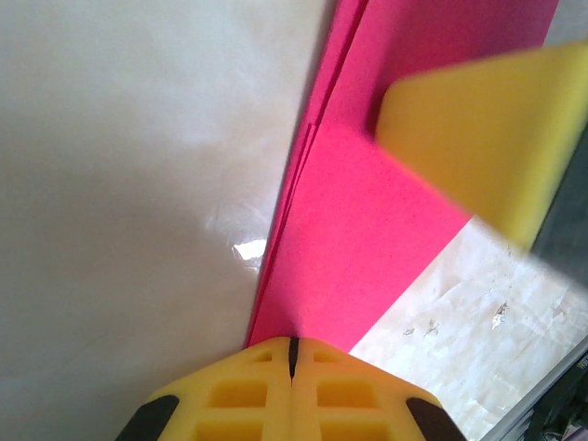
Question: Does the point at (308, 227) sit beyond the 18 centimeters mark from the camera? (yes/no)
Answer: no

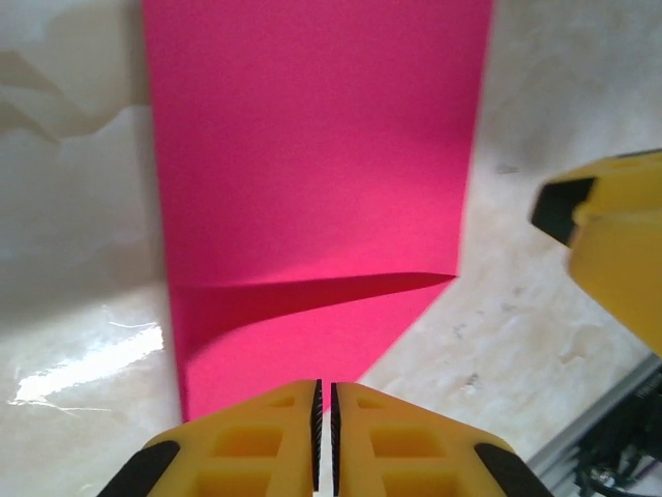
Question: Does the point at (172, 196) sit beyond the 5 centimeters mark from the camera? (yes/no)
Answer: yes

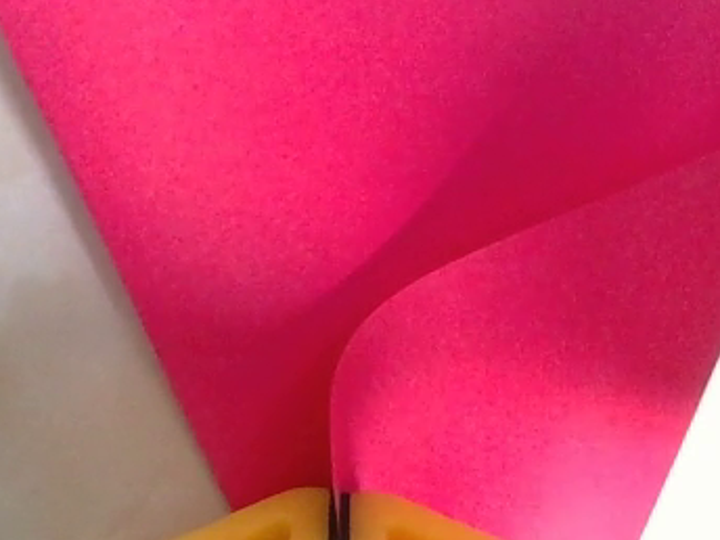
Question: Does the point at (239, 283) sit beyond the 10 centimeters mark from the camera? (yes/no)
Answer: no

